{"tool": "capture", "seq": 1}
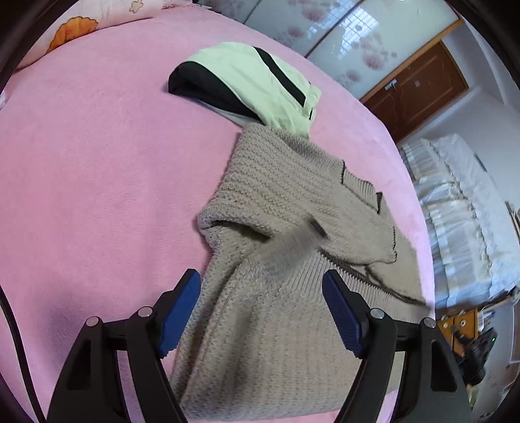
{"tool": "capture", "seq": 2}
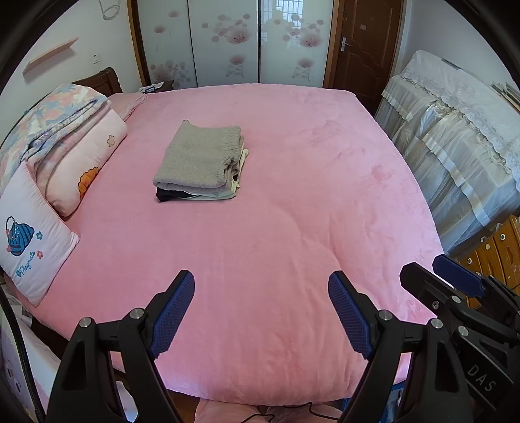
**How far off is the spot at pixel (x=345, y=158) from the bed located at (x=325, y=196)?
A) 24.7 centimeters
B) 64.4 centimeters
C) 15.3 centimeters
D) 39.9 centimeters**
A

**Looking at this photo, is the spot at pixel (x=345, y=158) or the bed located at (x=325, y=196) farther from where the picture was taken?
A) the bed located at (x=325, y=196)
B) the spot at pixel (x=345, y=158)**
B

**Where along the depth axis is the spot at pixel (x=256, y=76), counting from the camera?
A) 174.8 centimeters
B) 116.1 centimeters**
A

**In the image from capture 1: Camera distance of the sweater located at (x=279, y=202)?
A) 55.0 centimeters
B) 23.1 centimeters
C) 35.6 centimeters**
B

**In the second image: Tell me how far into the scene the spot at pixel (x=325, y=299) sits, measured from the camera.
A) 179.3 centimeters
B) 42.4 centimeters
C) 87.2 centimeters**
B

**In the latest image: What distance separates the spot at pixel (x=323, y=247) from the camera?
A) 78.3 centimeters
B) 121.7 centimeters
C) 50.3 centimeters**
C

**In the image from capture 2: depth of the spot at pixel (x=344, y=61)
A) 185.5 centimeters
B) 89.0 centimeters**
A

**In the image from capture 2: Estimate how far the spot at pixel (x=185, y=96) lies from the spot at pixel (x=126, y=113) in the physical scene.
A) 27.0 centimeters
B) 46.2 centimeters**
B

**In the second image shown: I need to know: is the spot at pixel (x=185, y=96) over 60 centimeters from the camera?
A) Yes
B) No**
A

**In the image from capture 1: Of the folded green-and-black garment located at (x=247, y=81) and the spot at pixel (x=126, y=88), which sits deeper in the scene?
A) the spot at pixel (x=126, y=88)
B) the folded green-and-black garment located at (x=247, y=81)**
B

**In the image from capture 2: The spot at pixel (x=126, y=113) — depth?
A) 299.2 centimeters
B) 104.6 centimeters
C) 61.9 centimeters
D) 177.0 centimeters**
B

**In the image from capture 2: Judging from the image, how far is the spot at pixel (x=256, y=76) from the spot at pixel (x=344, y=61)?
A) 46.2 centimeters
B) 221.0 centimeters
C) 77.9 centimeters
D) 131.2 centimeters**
D

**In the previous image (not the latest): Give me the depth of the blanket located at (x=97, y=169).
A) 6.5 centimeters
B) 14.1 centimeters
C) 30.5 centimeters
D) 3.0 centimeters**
B

